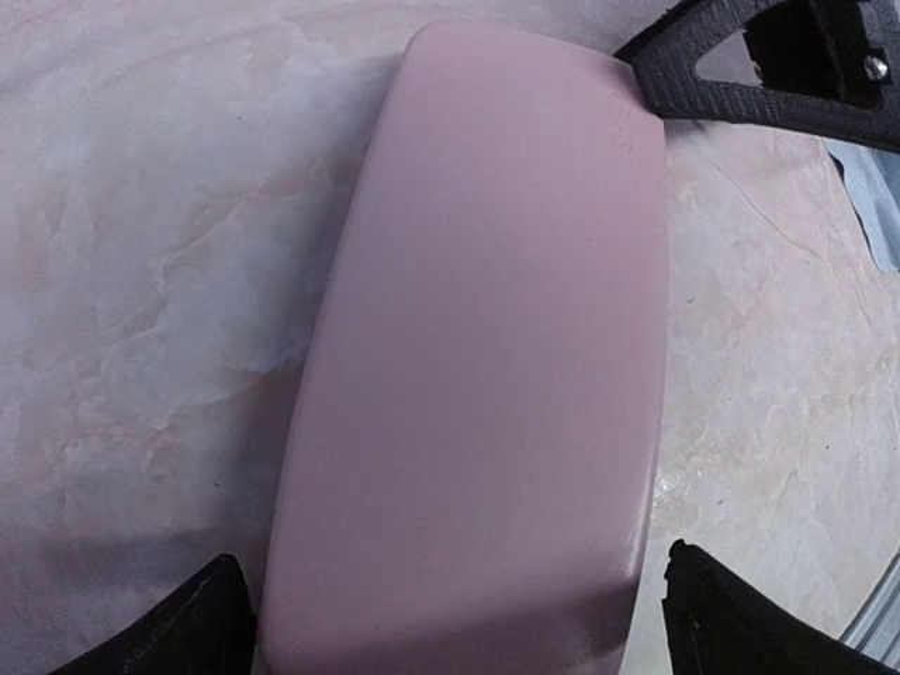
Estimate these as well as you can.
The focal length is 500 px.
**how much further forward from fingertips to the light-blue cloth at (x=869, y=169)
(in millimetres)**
173 mm

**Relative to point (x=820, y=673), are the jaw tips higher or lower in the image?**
higher

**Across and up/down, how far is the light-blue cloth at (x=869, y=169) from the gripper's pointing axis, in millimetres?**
right 253 mm, then up 85 mm

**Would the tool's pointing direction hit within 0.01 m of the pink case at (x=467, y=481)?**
nope

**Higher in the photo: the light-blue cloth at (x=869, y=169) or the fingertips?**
the light-blue cloth at (x=869, y=169)

